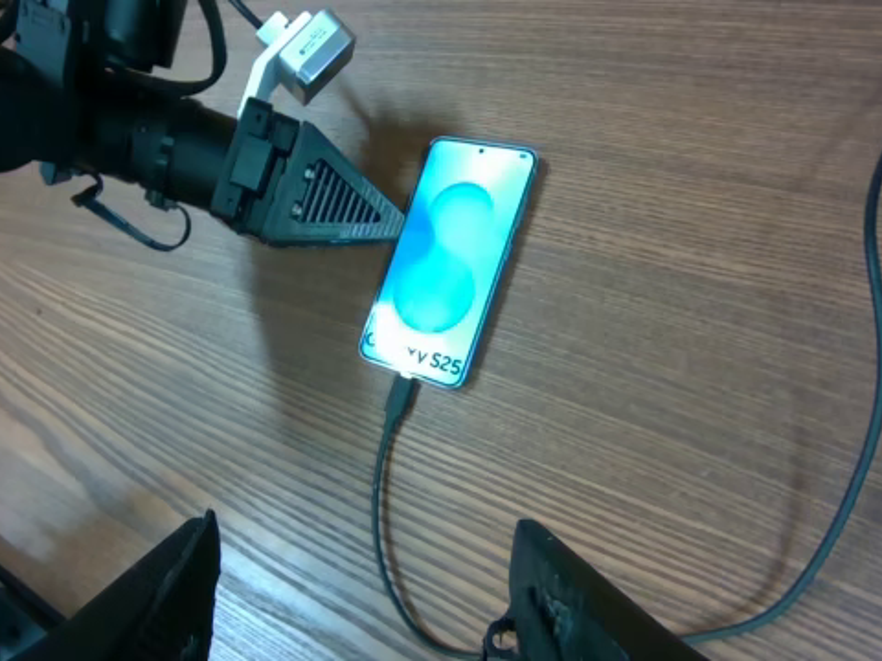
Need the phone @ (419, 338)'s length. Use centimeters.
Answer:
14.7 centimeters
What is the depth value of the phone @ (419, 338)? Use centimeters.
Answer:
35.1 centimeters
